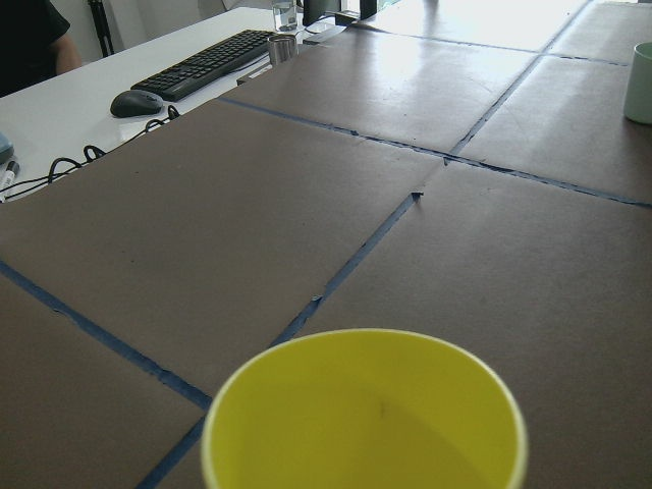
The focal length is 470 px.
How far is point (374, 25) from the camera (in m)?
1.008
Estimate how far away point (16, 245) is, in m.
0.496
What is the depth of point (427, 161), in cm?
56.6
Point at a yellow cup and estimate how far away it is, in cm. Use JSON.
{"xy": [349, 408], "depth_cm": 16.2}
